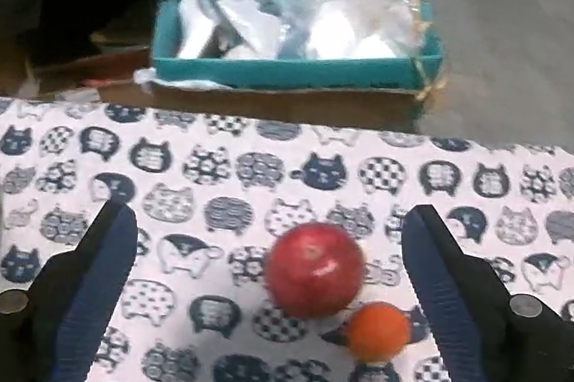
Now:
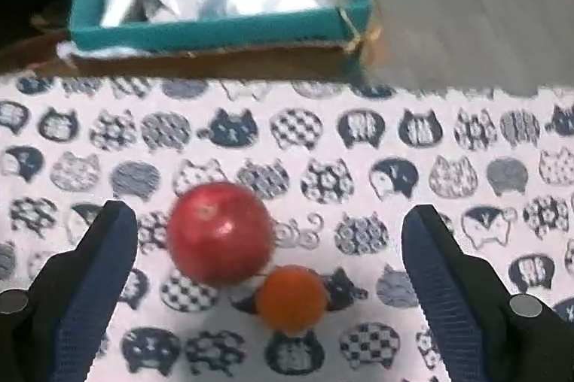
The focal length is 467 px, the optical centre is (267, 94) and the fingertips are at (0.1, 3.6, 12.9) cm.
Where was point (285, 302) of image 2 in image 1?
[370, 336]
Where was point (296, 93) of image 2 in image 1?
[382, 142]
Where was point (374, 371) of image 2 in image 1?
out of view
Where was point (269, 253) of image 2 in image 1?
[357, 290]
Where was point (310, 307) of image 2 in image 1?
[394, 341]
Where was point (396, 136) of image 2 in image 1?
[470, 187]
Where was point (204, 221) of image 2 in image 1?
[308, 260]
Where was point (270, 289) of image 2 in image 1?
[357, 322]
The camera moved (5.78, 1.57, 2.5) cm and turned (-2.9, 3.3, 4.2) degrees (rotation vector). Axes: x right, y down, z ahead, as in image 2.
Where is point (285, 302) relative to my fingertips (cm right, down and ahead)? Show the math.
Match in image 1: (370, 336)
Lens distortion: too large to triangulate
Depth by eye ≈ 26.6 cm
Right of the camera ≈ 1.1 cm
Down from the camera ≈ 12.8 cm
Offset = (right, down, depth) − fingertips = (1.1, 12.8, 26.6) − (0.1, 3.6, 12.9) = (1.0, 9.2, 13.7) cm
Between the fingers? no
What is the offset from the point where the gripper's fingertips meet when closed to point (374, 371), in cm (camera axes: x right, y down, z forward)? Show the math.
Match in image 1: out of view, so can't triangulate
Depth by eye ≈ 26.4 cm
Right of the camera ≈ 7.0 cm
Down from the camera ≈ 18.5 cm
Offset = (right, down, depth) − fingertips = (7.0, 18.5, 26.4) − (0.1, 3.6, 12.9) = (6.9, 14.9, 13.5) cm
Between the fingers? no
